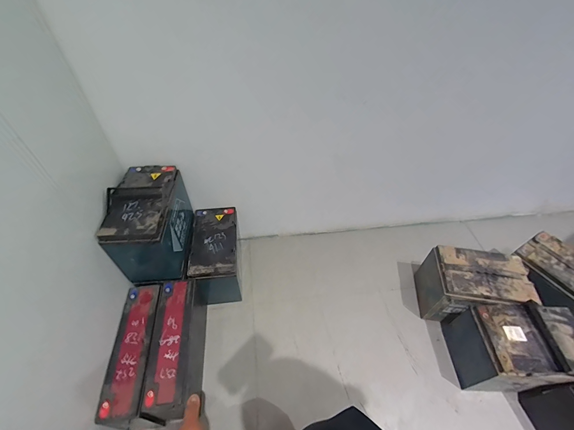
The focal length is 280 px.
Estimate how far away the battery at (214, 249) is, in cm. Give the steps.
Opposite edges: (210, 208), (215, 304)
Physical span ≈ 27.7 cm
Span in pixels = √((215 - 210)² + (304 - 208)²) = 96 px
Distance = focal length · physical span / span in pixels = 280 · 27.7 / 96 = 80.8 cm
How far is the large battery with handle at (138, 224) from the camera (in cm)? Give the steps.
Opposite edges: (145, 165), (145, 282)
Physical span ≈ 27.9 cm
Span in pixels = 282 - 165 = 117 px
Distance = focal length · physical span / span in pixels = 280 · 27.9 / 117 = 66.8 cm
